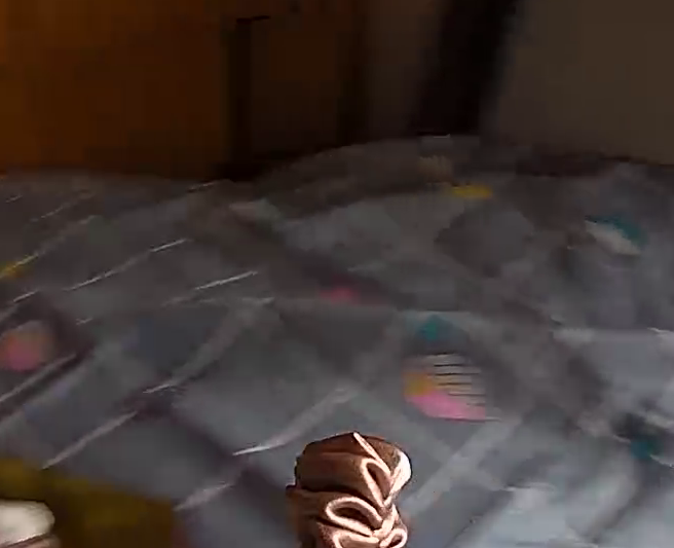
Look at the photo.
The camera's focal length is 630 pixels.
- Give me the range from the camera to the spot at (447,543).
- The camera is 34.8 cm from the spot at (447,543).
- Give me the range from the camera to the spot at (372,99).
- The camera is 146.9 cm from the spot at (372,99).
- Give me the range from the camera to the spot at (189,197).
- The camera is 72.9 cm from the spot at (189,197).
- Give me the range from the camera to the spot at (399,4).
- The camera is 132.0 cm from the spot at (399,4).
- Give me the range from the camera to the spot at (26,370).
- The camera is 48.9 cm from the spot at (26,370).
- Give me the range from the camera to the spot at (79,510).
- The camera is 34.1 cm from the spot at (79,510).
